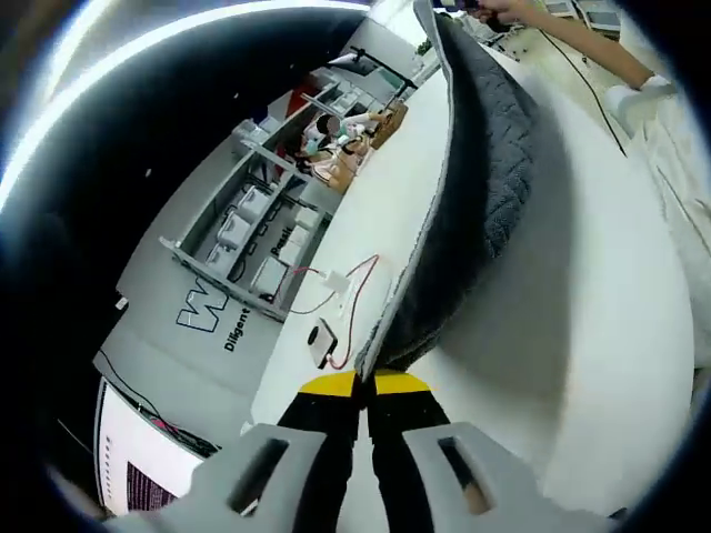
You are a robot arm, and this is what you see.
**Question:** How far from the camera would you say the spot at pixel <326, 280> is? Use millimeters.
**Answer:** 555 mm

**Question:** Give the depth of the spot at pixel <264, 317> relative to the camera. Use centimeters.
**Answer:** 251.3 cm

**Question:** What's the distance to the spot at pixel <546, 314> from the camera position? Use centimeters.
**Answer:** 15.0 cm

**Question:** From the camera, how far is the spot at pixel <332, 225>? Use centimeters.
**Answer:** 120.0 cm

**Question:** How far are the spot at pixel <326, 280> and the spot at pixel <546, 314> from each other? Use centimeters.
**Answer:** 47.0 cm

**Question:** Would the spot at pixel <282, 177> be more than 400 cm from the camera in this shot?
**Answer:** no

